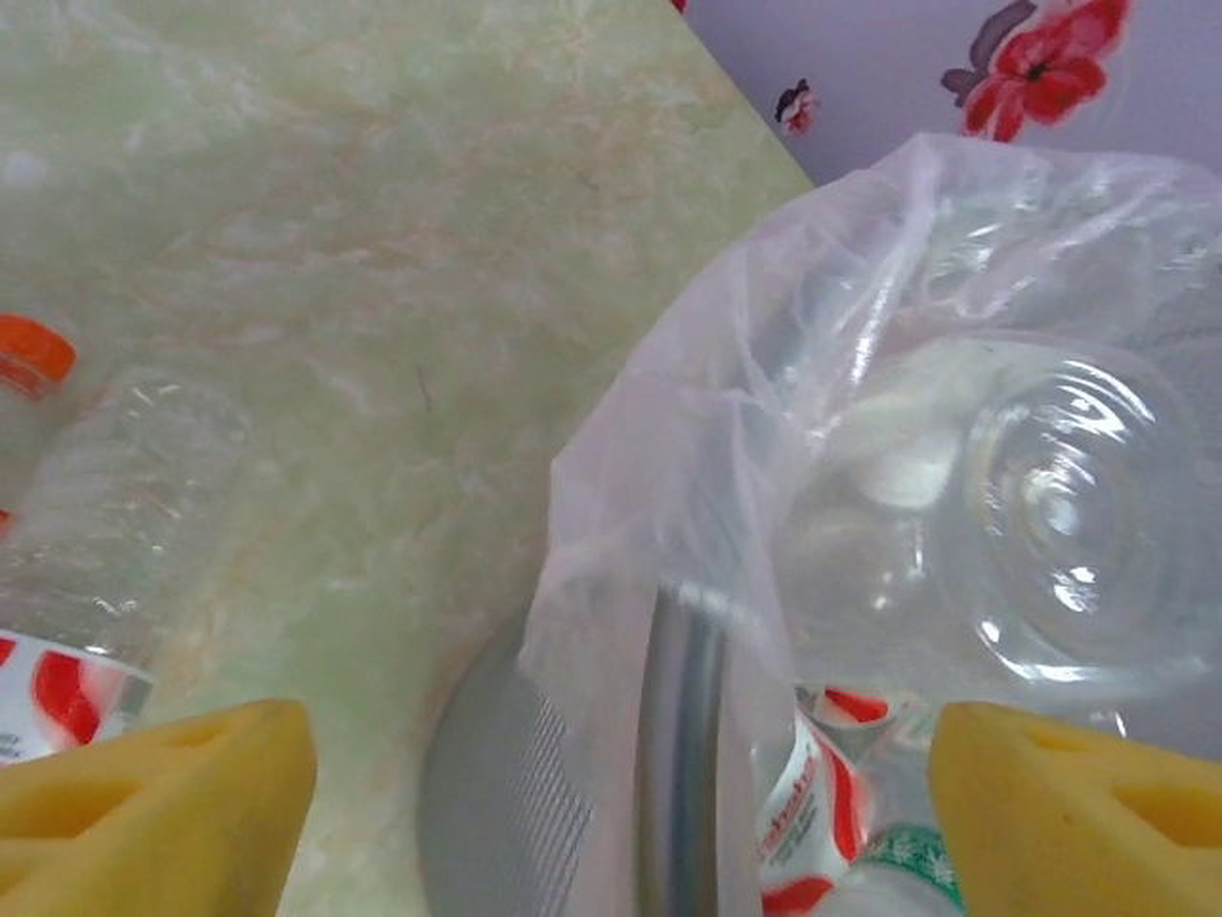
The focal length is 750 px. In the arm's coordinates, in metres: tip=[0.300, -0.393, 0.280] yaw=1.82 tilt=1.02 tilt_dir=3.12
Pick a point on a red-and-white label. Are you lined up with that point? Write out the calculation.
Red-and-white label: pixel (65, 698)
Spot straight below the gripper: (374, 778)
Gap right in the picture ≈ -0.105 m
Gap up in the picture ≈ 0.017 m
Picture right, in the arm's axes = (cos(yaw), sin(yaw)) = (cos(1.82), sin(1.82)) = (-0.247, 0.969)
Picture up, in the arm's axes = (-sin(yaw), cos(yaw)) = (-0.969, -0.247)
Move = gap right × picture right + gap up × picture up = -0.105 × (-0.247, 0.969) + 0.017 × (-0.969, -0.247) = (0.009, -0.106) m
Goal = tip + move = (0.300, -0.393) + (0.009, -0.106) = (0.309, -0.499) m
Length of the move = √(0.009² + (-0.106)²) = 0.106 m
Lined up (within 0.02 m)? 0.106 ≥ 0.02, so no
